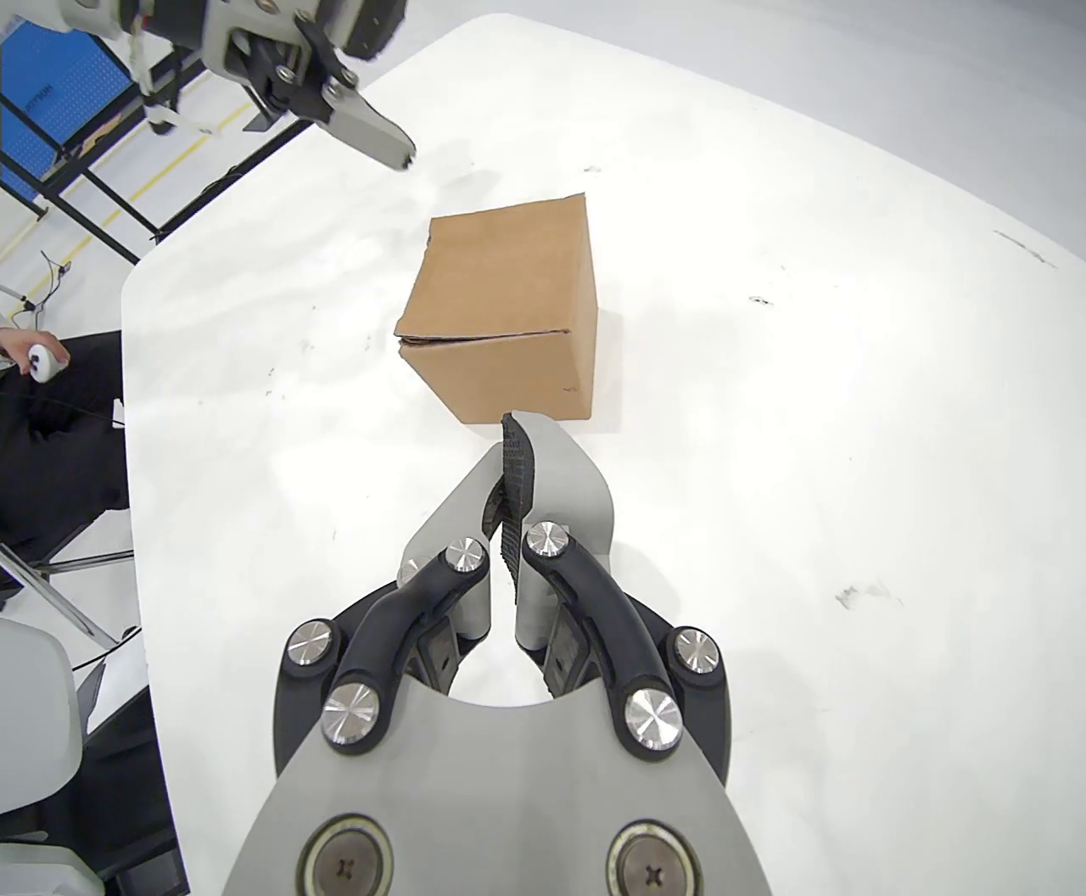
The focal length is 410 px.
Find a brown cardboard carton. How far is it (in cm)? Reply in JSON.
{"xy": [495, 327], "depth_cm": 17.1}
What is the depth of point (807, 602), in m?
0.167
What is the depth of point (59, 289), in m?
1.925
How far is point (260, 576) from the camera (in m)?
0.258
